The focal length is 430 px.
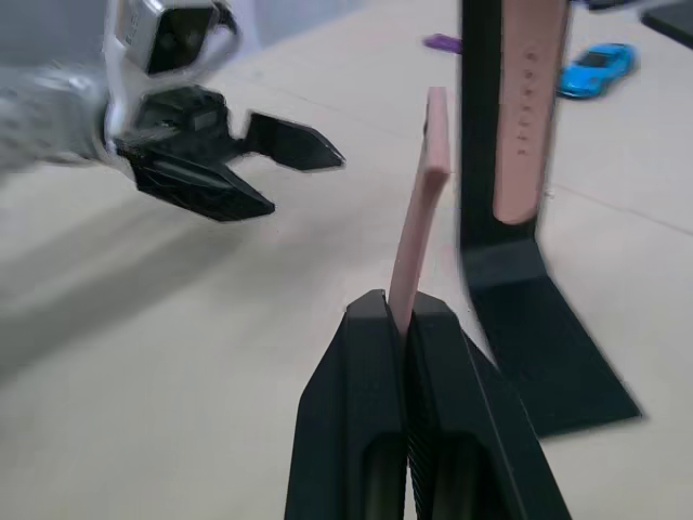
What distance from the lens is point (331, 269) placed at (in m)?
0.301

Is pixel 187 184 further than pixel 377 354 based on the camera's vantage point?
Yes

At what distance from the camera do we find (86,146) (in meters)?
0.266

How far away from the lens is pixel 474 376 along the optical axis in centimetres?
6.6

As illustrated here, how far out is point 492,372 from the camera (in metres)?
0.070

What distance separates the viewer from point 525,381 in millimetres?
212

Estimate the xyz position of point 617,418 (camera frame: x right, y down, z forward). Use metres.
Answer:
(0.123, 0.073, 0.192)

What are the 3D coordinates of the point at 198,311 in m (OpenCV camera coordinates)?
(-0.100, 0.037, 0.293)

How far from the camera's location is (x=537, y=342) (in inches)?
8.94

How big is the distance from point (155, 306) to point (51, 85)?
152 mm

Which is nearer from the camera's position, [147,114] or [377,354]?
[377,354]

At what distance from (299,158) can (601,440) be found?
0.228m

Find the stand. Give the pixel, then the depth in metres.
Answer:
(479, 130), 0.208 metres

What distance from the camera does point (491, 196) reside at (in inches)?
9.38

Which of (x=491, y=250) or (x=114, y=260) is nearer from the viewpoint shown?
(x=491, y=250)

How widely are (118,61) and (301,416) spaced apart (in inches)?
9.53

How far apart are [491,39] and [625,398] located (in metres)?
0.172

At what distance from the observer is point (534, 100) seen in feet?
0.554
